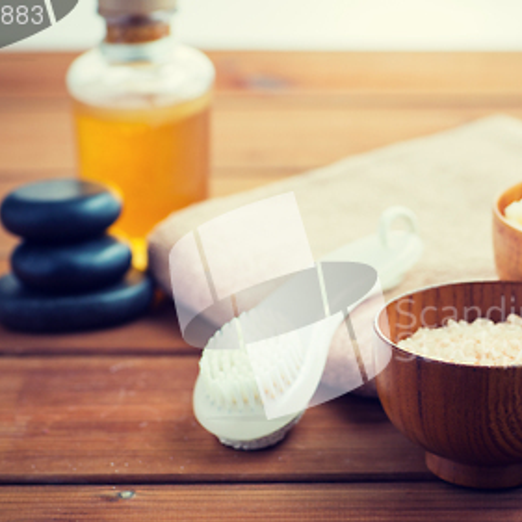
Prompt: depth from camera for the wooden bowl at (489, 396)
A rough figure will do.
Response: Its depth is about 58 centimetres.

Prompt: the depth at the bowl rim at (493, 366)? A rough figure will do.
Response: It's roughly 58 centimetres from the lens.

